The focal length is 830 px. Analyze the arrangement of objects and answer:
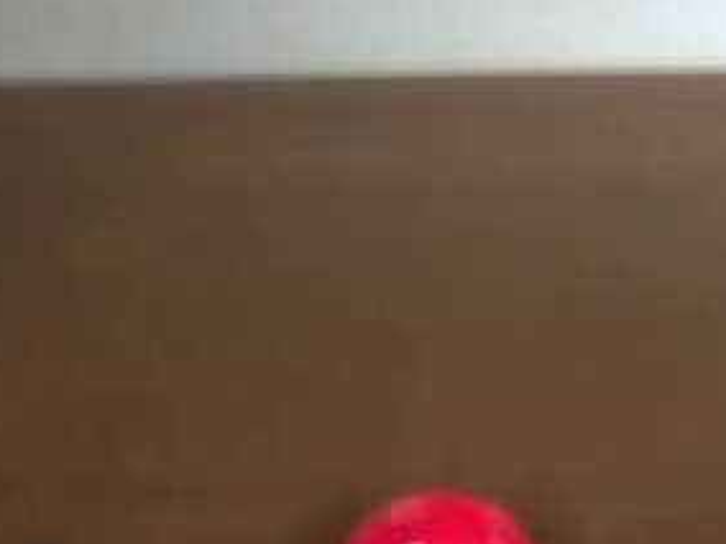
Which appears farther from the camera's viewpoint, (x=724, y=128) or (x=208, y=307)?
(x=724, y=128)

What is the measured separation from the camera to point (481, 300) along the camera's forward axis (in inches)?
15.32

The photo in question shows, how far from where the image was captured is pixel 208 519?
0.301 metres

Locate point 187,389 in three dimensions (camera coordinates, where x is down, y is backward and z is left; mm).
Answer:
(50, -360, 73)

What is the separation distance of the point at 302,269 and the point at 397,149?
13.3 centimetres

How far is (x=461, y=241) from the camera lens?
17.00 inches

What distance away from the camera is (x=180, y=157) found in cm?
53.6

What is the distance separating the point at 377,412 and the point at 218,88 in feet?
1.176

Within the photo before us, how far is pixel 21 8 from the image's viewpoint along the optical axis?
2.061 feet

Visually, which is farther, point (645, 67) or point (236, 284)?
point (645, 67)

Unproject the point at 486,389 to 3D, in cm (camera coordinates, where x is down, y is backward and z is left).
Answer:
(4.9, -33.9, -5.2)

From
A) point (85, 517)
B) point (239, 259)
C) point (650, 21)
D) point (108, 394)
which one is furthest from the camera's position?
point (650, 21)

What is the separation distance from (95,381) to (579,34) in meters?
0.400

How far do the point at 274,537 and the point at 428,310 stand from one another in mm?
136

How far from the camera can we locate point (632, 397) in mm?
325

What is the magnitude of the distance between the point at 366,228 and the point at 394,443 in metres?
0.157

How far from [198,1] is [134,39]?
58 millimetres

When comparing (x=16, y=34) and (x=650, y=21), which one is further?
(x=16, y=34)

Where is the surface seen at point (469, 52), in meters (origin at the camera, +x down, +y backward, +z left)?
(-0.156, -0.598, -0.077)

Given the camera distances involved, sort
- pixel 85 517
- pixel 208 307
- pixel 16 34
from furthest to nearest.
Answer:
pixel 16 34 > pixel 208 307 > pixel 85 517

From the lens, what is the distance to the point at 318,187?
0.491m

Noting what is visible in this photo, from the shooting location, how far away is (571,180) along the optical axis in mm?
471

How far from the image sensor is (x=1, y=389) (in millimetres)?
374
